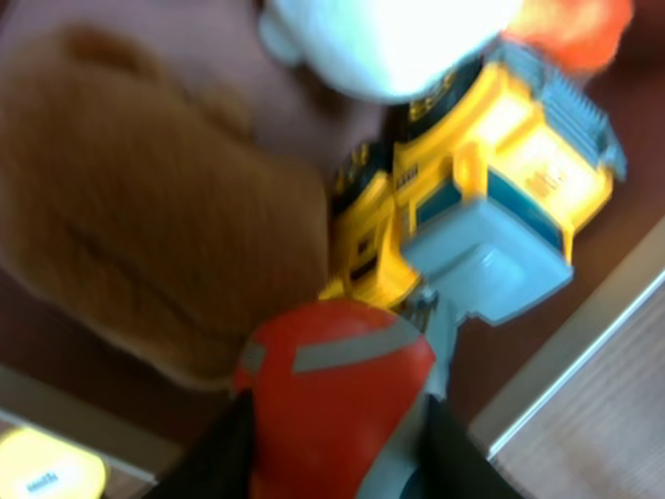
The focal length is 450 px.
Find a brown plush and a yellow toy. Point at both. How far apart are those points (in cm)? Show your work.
Brown plush: pixel (151, 222), depth ≈ 10.6 cm
Yellow toy: pixel (468, 201), depth ≈ 11.4 cm
Offset in the image plane ≈ 7.7 cm
Depth offset = 11.4 - 10.6 = 0.8 cm
Distance = sqrt(offset in the image plane^2 + depth offset^2) = sqrt(7.7^2 + 0.8^2) = 7.7 cm
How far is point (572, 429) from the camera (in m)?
0.256
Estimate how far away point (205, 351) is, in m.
0.119
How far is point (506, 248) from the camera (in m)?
0.118
